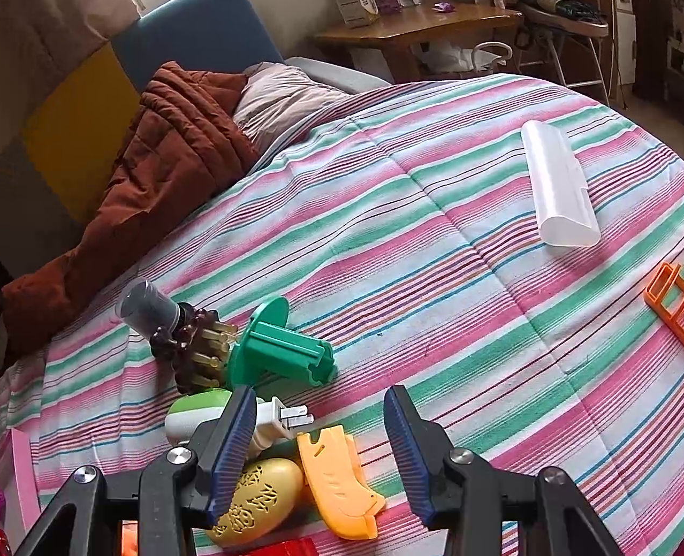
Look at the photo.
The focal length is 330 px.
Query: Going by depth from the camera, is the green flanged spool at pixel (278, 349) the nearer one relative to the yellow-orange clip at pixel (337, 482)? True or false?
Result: False.
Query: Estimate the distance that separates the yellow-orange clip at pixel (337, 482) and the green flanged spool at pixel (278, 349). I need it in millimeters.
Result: 85 mm.
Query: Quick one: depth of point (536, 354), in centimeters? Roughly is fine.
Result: 16 cm.
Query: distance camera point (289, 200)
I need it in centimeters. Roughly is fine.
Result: 31 cm.
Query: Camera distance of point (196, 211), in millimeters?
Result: 362 mm.
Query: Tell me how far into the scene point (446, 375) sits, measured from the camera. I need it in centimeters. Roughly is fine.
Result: 17 cm.
